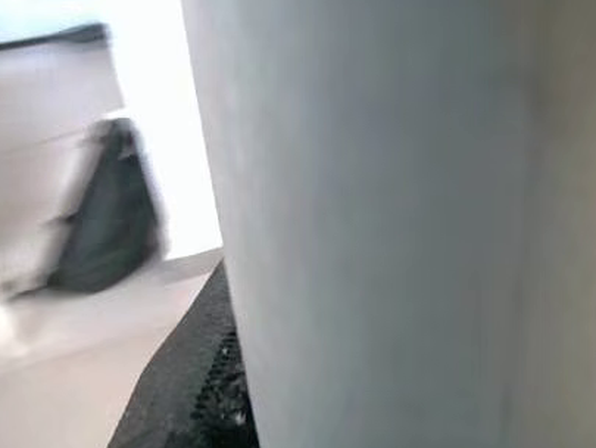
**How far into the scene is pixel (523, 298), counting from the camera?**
53 millimetres

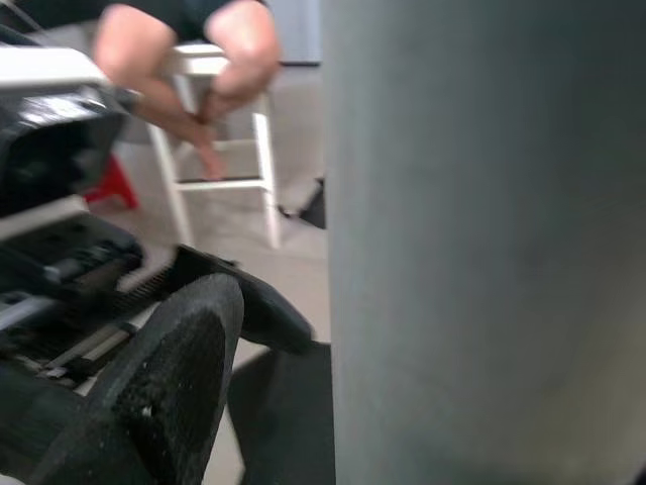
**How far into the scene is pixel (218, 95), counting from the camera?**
1015 millimetres

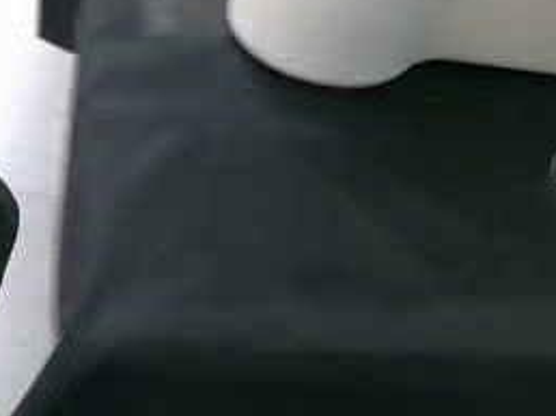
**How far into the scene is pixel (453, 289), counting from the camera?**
187 millimetres

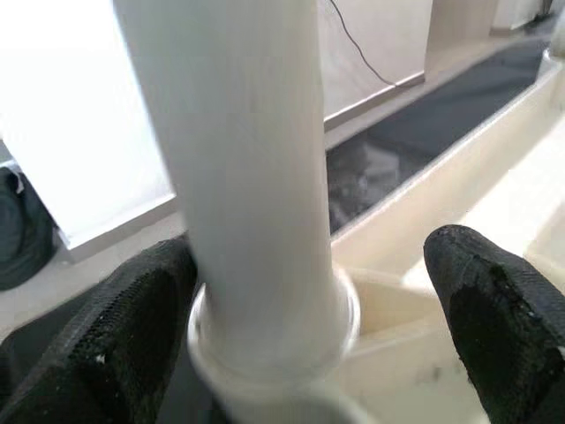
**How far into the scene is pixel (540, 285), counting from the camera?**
67 millimetres

